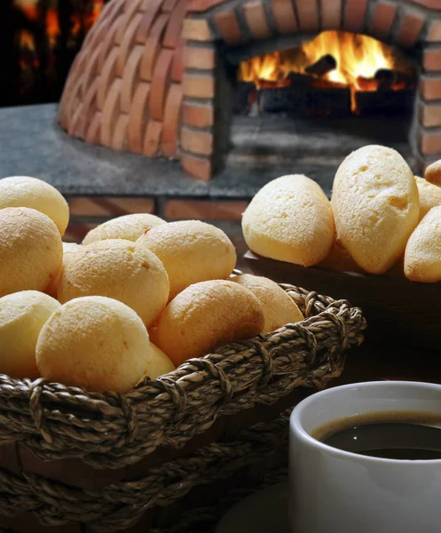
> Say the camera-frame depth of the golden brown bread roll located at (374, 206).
63.3 cm
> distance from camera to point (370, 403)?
55.8 cm
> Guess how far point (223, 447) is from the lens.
57.4 cm
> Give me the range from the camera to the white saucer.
56.6 cm
